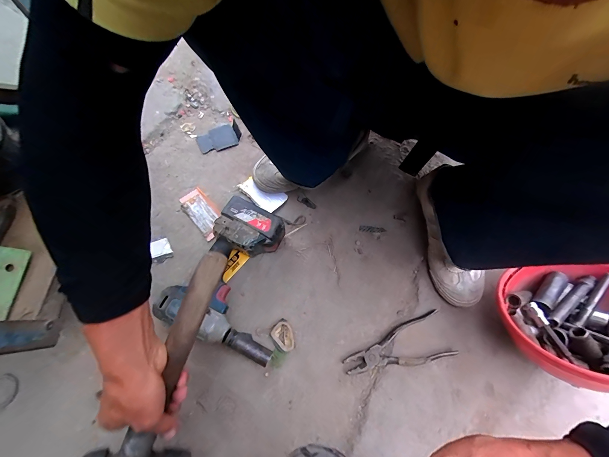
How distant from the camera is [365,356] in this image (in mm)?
479

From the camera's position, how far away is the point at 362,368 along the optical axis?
473 mm

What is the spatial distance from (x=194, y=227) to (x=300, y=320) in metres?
0.278

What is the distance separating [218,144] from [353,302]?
0.446 metres

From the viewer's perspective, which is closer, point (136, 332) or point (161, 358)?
point (136, 332)

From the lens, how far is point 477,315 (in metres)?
0.508

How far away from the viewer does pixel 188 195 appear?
0.566 m

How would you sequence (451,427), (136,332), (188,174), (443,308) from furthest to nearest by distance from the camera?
(188,174) > (443,308) > (451,427) > (136,332)

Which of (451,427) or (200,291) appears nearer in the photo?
(200,291)

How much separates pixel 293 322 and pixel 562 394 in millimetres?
467

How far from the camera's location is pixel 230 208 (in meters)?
0.487

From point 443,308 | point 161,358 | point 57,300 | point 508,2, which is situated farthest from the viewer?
point 443,308

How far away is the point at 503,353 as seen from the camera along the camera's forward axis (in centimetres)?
49.2

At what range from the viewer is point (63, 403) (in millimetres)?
435

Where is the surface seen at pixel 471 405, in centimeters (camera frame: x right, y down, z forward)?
(27.5, 29.1, 45.5)

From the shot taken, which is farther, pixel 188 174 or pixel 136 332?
pixel 188 174

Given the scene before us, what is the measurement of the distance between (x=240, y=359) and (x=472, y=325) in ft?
1.376

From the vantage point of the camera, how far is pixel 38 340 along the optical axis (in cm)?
35.9

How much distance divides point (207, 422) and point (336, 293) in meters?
0.298

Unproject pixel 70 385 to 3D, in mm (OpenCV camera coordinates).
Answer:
(-377, 253, 445)

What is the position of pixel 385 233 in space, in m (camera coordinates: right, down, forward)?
(0.169, 0.010, 0.579)

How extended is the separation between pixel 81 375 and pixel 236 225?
1.145 feet

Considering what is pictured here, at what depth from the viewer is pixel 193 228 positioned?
0.553 m
